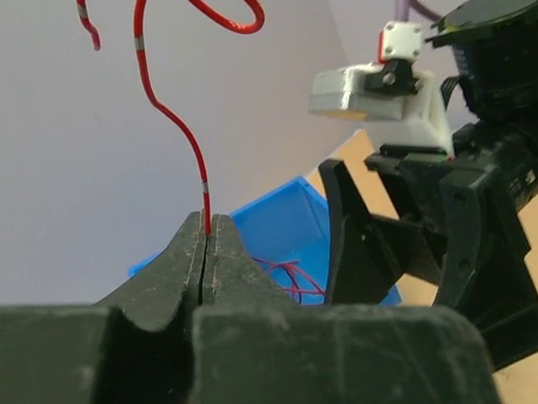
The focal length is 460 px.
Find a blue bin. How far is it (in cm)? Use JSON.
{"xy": [285, 226], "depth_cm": 72.5}
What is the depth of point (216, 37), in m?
0.784
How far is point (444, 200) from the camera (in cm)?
22.7
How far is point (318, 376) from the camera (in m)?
0.031
